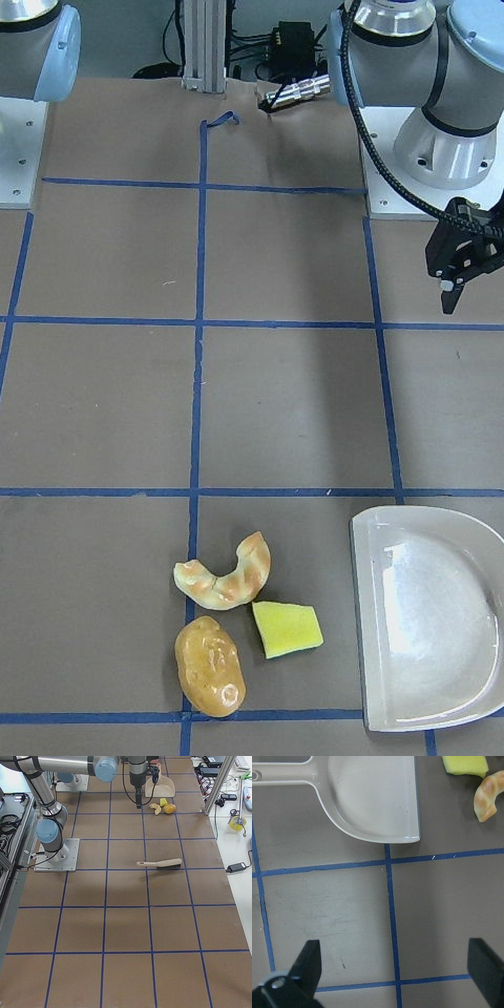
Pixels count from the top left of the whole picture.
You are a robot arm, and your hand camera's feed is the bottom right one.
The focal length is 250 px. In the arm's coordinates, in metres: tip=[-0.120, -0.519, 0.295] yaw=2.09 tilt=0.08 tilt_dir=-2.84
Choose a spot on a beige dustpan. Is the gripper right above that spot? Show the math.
Beige dustpan: at (372, 798)
Where the gripper would land: (383, 882)
Error right in the picture ≈ -0.018 m
Error up in the picture ≈ 0.147 m
Picture right, in the arm's axes = (cos(yaw), sin(yaw)) = (cos(2.09), sin(2.09)) = (-0.496, 0.868)
Picture up, in the arm's axes = (-sin(yaw), cos(yaw)) = (-0.868, -0.496)
Move = error right × picture right + error up × picture up = -0.018 × (-0.496, 0.868) + 0.147 × (-0.868, -0.496) = (-0.119, -0.089) m
Target = tip + move = (-0.120, -0.519) + (-0.119, -0.089) = (-0.239, -0.608) m
Length of the move = √((-0.119)² + (-0.089)²) = 0.149 m
Lined up (within 0.02 m)? 0.149 ≥ 0.02, so no
